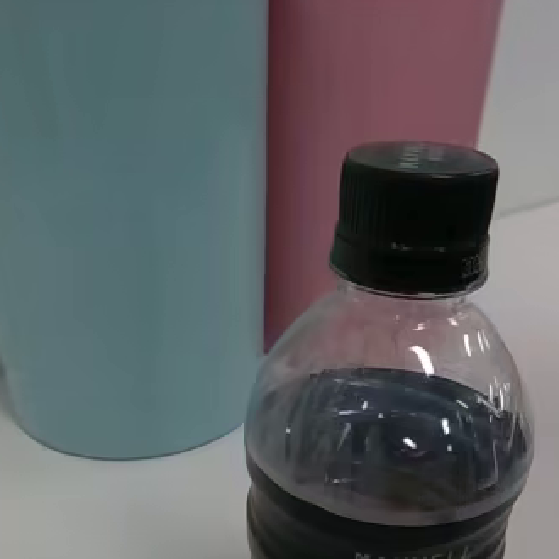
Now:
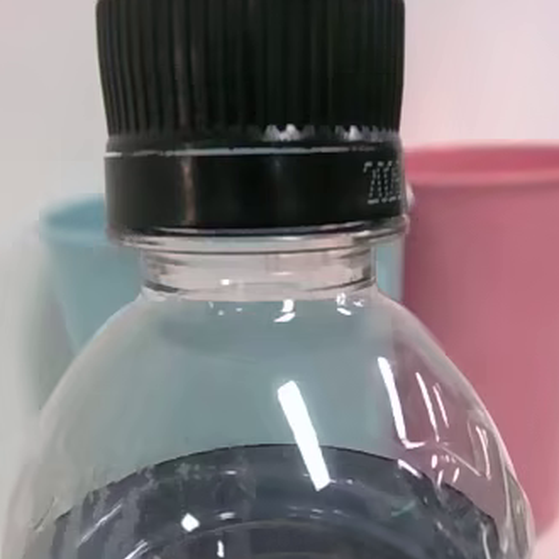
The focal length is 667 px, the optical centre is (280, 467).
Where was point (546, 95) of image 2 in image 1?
out of view
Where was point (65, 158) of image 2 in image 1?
out of view
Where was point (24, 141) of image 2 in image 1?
out of view
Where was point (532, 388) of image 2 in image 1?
hidden
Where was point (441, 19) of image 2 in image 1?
out of view
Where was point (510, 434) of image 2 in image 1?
hidden
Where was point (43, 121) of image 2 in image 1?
out of view
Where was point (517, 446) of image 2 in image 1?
hidden
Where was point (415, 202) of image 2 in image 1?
out of view
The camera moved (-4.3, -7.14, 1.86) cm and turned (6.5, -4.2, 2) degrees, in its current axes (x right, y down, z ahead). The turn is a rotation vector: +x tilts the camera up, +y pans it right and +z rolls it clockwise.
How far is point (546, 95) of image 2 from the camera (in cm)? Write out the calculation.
Match in image 1: out of view, so can't triangulate
Estimated depth: about 50.3 cm
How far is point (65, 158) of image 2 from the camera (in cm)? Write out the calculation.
Match in image 1: out of view, so can't triangulate
Estimated depth: about 31.9 cm
